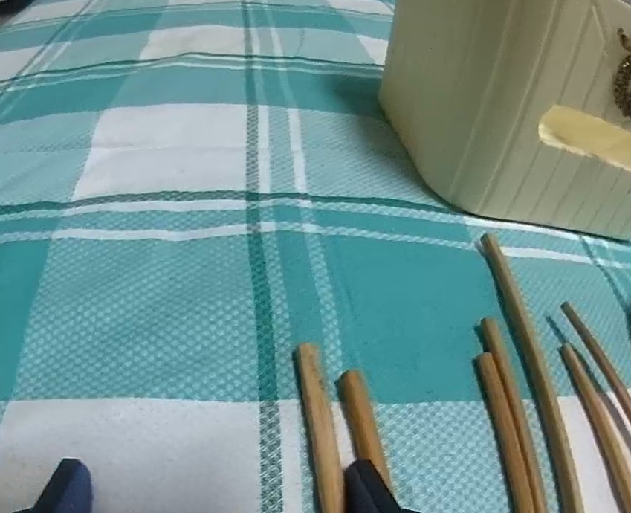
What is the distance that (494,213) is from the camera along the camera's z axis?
206mm

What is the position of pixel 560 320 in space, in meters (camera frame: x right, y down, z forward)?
(0.103, 0.021, 0.172)

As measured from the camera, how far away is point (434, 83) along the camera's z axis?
0.20 metres

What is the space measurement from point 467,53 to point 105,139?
173mm

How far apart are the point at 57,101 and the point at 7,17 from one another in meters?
0.45

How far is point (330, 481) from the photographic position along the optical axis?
109 millimetres

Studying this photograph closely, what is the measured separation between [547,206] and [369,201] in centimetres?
9.1

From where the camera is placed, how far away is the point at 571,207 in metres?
0.21

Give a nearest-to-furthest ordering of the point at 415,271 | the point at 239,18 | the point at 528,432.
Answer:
1. the point at 528,432
2. the point at 415,271
3. the point at 239,18

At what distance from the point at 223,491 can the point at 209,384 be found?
3.3 cm

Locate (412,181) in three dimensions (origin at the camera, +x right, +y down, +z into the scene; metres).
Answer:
(0.047, -0.037, 0.218)

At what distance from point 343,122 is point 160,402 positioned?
18.4 cm

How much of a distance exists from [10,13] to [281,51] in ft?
1.54

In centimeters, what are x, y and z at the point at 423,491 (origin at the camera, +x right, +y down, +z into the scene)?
(3.3, 6.2, 11.3)

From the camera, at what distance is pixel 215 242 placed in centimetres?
16.7

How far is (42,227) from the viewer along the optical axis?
0.530 feet

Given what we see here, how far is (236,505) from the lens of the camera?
0.334 ft

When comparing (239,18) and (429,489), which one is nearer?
(429,489)

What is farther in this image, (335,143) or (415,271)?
(335,143)

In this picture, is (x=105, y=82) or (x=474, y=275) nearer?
(x=474, y=275)

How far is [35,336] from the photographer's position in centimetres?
12.6

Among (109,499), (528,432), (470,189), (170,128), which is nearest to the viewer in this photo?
(109,499)

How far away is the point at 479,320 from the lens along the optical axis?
0.531ft
